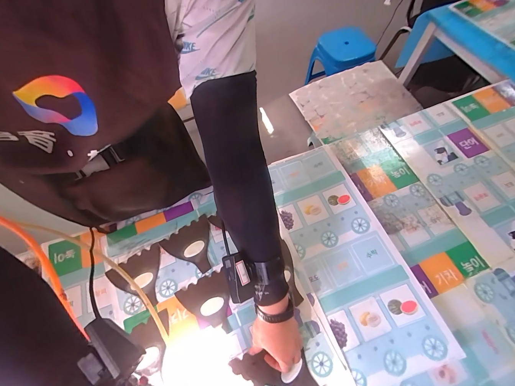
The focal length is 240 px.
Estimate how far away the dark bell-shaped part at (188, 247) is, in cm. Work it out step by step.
Edge pixels: (161, 246), (207, 218)
Actual size ≈ 12.6 cm
Apparent size = sqrt((207 - 161)^2 + (246 - 218)^2) = 54 px
Distance = focal length * actual size / apparent size = 240 * 12.6 / 54 = 56.0 cm
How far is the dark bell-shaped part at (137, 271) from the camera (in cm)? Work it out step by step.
Edge pixels: (154, 243), (154, 306)
Actual size ≈ 13.5 cm
Apparent size = 306 - 243 = 63 px
Distance = focal length * actual size / apparent size = 240 * 13.5 / 63 = 51.4 cm
